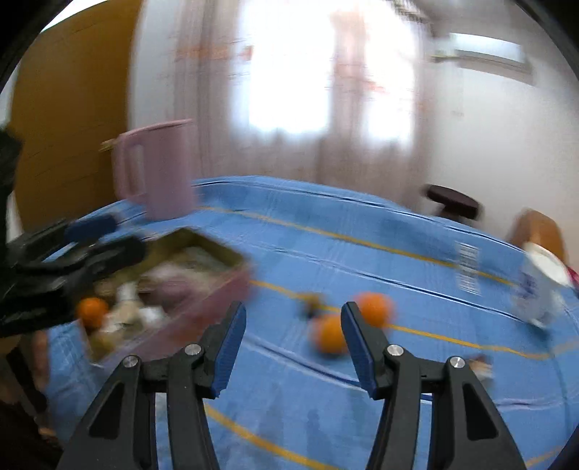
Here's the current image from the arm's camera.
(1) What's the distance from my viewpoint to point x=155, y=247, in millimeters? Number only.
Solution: 267
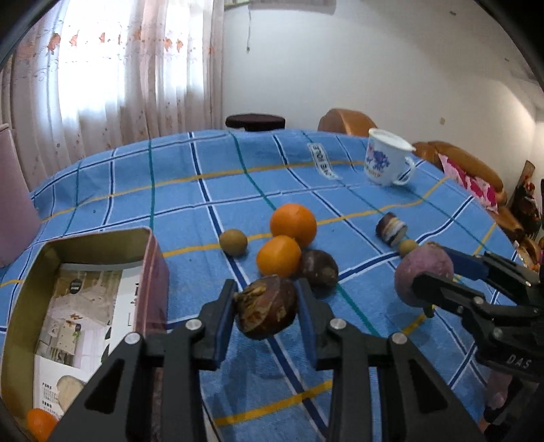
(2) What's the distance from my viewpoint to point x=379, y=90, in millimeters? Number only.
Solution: 1731
